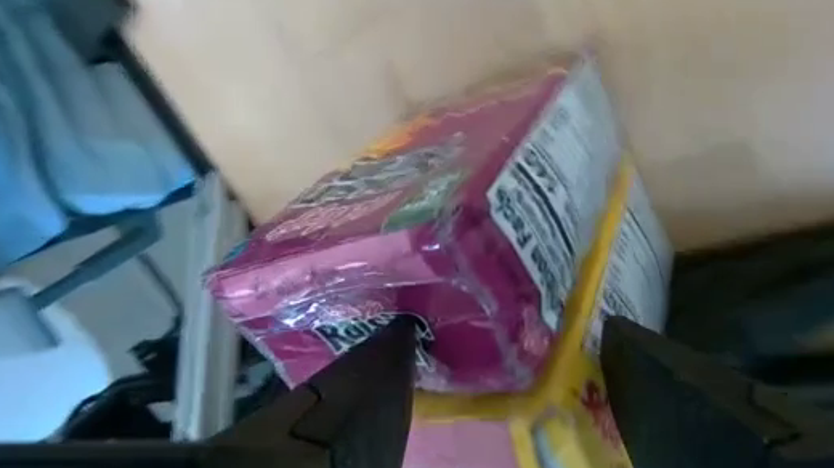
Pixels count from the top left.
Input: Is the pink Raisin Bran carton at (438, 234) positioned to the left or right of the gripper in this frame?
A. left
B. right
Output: A
